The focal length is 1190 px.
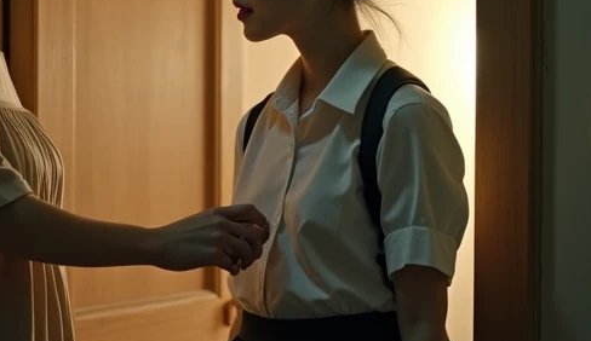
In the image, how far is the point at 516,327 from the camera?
1571 millimetres

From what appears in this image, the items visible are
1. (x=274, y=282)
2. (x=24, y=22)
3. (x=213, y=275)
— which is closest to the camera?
(x=274, y=282)

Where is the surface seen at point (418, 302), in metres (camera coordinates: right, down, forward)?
(0.15, 0.16, 1.46)

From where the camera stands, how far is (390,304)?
153cm

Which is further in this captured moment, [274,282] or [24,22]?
[24,22]

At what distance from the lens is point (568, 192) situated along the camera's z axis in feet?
5.15

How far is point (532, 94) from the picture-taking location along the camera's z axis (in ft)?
5.13

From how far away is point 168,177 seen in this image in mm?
2301

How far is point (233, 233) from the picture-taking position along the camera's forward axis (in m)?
1.49

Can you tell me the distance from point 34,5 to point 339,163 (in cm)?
72

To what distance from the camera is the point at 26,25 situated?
6.59 feet

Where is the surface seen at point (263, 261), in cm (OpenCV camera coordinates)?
(-4, 12, 159)

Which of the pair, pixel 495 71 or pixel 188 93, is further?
pixel 188 93

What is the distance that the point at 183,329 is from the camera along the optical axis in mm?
2300

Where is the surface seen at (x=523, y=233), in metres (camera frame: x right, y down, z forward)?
(0.29, 0.08, 1.56)

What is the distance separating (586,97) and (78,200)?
3.09 feet

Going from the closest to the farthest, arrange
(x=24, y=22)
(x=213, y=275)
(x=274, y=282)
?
(x=274, y=282) → (x=24, y=22) → (x=213, y=275)

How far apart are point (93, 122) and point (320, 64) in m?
0.62

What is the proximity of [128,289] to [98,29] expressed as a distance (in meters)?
0.49

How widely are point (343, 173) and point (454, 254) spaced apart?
0.57 feet

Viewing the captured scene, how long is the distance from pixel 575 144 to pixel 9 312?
29.7 inches

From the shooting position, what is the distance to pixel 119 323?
2.14m

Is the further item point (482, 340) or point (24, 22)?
point (24, 22)
